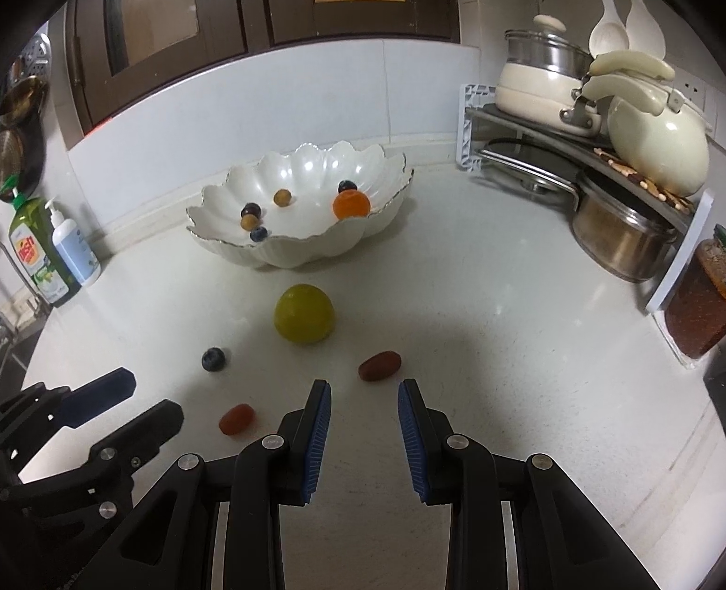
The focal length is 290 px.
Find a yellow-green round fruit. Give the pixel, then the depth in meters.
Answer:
(304,320), 0.212 meters

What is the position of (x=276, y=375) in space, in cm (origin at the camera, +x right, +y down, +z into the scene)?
(-6.9, 6.4, 21.8)

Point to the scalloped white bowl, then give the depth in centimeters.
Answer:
(313, 250), 25.9 centimeters

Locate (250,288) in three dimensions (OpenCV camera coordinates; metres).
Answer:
(-0.121, -0.008, 0.295)

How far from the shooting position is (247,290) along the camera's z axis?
293 millimetres

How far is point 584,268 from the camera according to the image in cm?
28.0

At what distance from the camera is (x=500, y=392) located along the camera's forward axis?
0.626ft

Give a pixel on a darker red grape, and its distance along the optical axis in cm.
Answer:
(380, 365), 20.3 cm

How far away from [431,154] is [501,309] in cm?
37.1

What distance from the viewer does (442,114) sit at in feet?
1.467

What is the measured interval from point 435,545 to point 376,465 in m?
0.069

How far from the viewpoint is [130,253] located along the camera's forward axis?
40.3 centimetres

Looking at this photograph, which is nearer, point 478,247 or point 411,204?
point 478,247

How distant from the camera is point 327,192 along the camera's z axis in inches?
16.33

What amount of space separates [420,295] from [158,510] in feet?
0.832

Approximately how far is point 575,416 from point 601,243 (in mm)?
233

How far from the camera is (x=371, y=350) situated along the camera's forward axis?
0.751 ft

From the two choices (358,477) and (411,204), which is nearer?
(358,477)

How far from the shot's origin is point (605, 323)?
0.220 m

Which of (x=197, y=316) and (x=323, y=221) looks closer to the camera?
(x=197, y=316)

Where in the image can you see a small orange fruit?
[351, 204]
